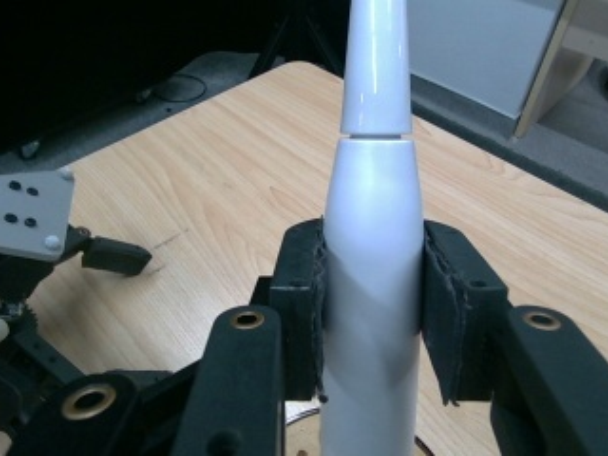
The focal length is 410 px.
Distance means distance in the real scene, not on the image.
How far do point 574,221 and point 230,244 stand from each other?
285mm

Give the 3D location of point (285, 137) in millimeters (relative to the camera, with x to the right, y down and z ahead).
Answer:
(-17, -91, 418)

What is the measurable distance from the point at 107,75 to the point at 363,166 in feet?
4.960

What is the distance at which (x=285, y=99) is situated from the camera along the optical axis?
1.517 feet

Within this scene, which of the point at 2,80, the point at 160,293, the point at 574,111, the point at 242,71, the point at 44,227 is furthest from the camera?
the point at 242,71

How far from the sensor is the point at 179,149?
1.354 feet

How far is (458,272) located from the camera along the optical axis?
0.076 meters

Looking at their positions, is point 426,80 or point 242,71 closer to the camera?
point 426,80

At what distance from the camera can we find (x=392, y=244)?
86 millimetres

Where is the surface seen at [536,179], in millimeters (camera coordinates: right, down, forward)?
(215, -45, 364)

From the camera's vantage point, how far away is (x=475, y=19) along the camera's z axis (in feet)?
3.995

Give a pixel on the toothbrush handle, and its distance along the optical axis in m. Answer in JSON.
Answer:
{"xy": [371, 249], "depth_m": 0.086}

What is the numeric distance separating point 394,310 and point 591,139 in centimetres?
157.6

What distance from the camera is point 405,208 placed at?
3.39 inches

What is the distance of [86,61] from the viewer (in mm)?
1305

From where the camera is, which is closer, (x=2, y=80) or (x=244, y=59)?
(x=2, y=80)

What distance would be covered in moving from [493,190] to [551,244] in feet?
0.226

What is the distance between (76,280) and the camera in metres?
0.316
